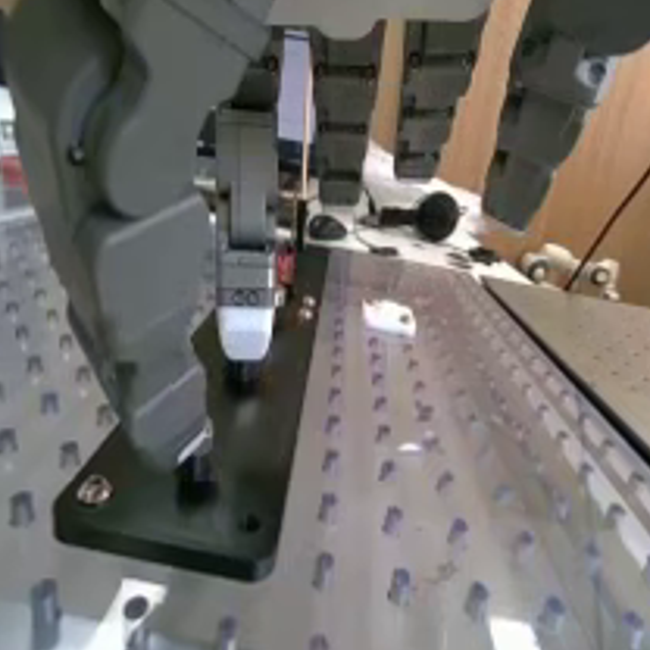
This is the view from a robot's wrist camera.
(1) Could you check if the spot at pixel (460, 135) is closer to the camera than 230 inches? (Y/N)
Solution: Y
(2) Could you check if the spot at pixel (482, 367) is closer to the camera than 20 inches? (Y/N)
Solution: Y
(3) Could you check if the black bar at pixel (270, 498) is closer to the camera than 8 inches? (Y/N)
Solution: Y
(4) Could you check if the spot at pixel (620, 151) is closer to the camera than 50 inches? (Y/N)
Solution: N
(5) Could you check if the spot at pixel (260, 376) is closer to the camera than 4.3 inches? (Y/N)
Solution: N
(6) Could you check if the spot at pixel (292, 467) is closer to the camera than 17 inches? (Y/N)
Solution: Y
